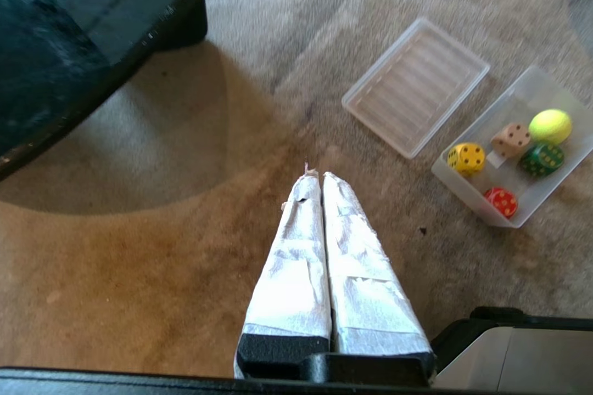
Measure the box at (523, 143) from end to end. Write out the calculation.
True span ≈ 27.8 cm
Edges: (466, 205), (571, 93)
Apparent span = √((571 − 466)² + (205 − 93)²) = 154 px
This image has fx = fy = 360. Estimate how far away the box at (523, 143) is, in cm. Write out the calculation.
Depth = focal length × true span ÷ apparent span = 360 × 27.8 ÷ 154 = 65.0 cm
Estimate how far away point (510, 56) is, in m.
0.751
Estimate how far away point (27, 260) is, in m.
0.677
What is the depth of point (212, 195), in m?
0.698
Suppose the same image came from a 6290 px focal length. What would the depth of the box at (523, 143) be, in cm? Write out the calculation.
Depth = focal length × true span ÷ apparent span = 6290 × 27.8 ÷ 154 = 1135.5 cm
